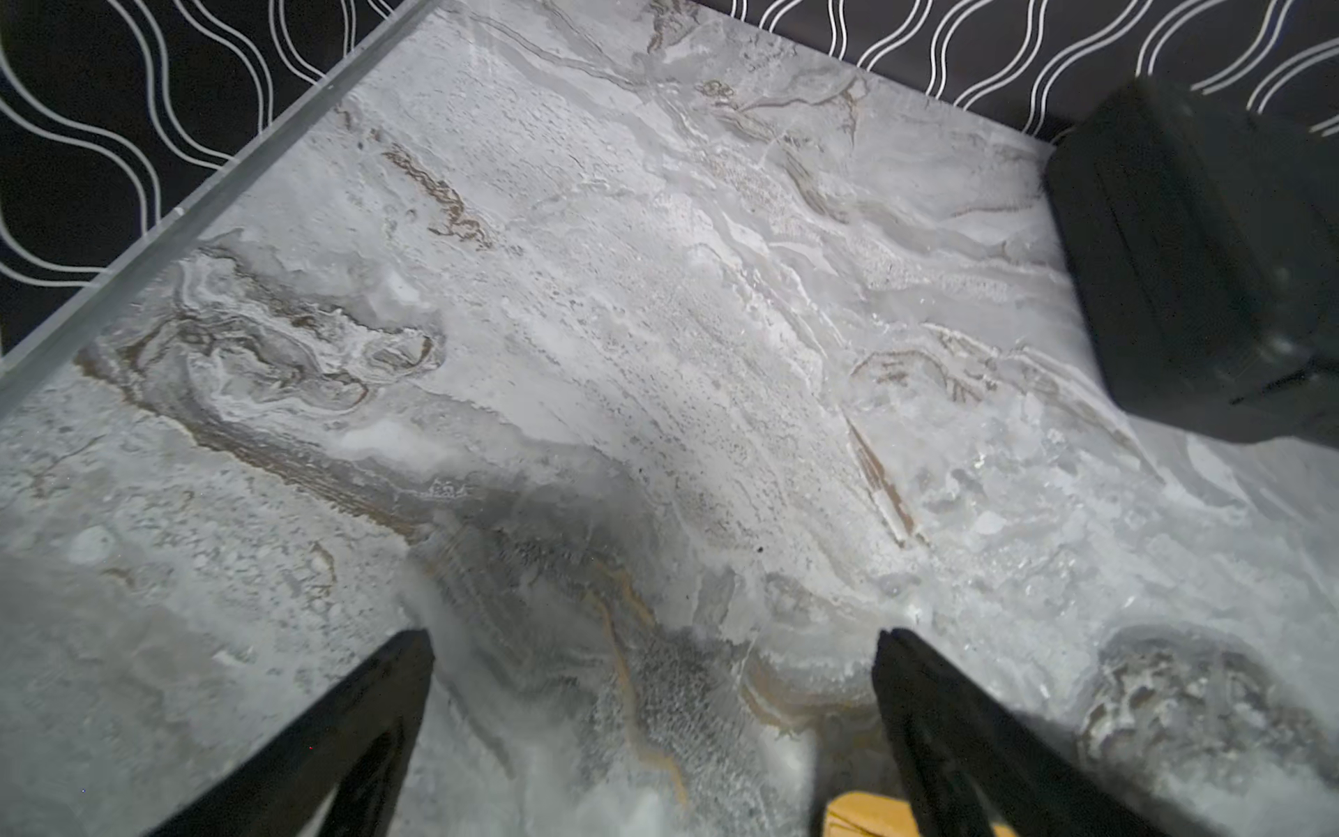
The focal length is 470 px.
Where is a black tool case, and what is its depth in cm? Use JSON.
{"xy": [1192, 190], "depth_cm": 22.6}
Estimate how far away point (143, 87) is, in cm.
18.3
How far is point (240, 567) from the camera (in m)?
0.14
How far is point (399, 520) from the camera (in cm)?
15.4
